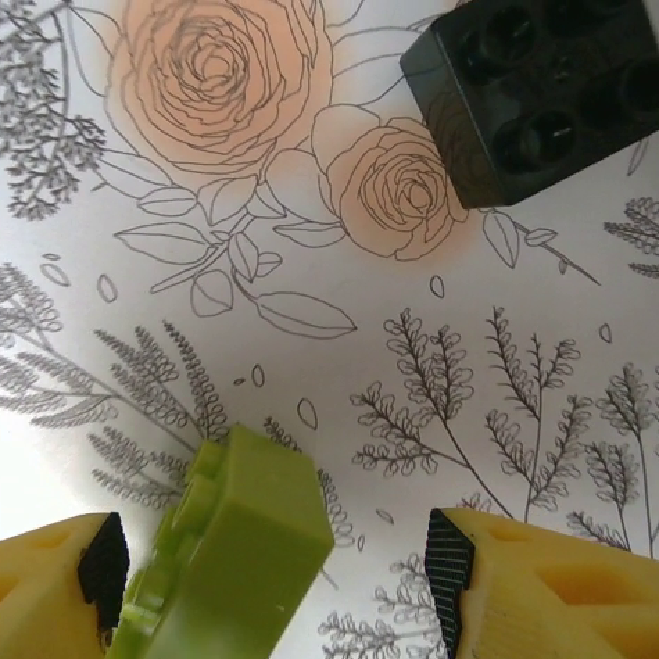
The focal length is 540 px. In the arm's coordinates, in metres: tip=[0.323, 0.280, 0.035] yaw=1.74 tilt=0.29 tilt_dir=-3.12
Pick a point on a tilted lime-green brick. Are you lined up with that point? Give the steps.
Tilted lime-green brick: pixel (233, 559)
Where the gripper would land: (278, 536)
Error right in the picture ≈ -0.007 m
Error up in the picture ≈ 0.001 m
Picture right, in the arm's axes = (cos(yaw), sin(yaw)) = (cos(1.74), sin(1.74)) = (-0.168, 0.986)
Picture up, in the arm's axes = (-sin(yaw), cos(yaw)) = (-0.986, -0.168)
Move = error right · picture right + error up · picture up = -0.007 · (-0.168, 0.986) + 0.001 · (-0.986, -0.168) = (0.000, -0.007) m
Target = tip + move = (0.323, 0.280) + (0.000, -0.007) = (0.323, 0.273) m
Length of the move = √(0.000² + (-0.007)²) = 0.007 m
Lined up (within 0.02 m)? 0.007 < 0.02, so yes
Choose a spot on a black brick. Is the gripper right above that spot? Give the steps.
Black brick: pixel (538, 88)
Where the gripper would land: (278, 536)
Error right in the picture ≈ 0.042 m
Error up in the picture ≈ 0.073 m
Picture right, in the arm's axes = (cos(yaw), sin(yaw)) = (cos(1.74), sin(1.74)) = (-0.168, 0.986)
Picture up, in the arm's axes = (-sin(yaw), cos(yaw)) = (-0.986, -0.168)
Move = error right · picture right + error up · picture up = 0.042 · (-0.168, 0.986) + 0.073 · (-0.986, -0.168) = (-0.079, 0.029) m
Target = tip + move = (0.323, 0.280) + (-0.079, 0.029) = (0.244, 0.309) m
Length of the move = √((-0.079)² + 0.029²) = 0.084 m
Lined up (within 0.02 m)? 0.084 ≥ 0.02, so no
